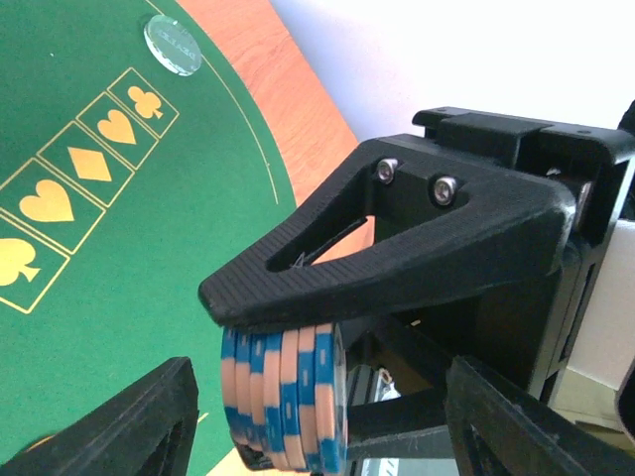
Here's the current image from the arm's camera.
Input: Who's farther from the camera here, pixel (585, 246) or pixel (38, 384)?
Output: pixel (38, 384)
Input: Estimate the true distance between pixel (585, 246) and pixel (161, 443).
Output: 4.3 in
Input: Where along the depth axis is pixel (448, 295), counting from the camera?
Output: 3.3 in
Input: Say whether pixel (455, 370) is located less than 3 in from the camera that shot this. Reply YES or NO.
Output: NO
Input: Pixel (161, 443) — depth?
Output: 3.2 in
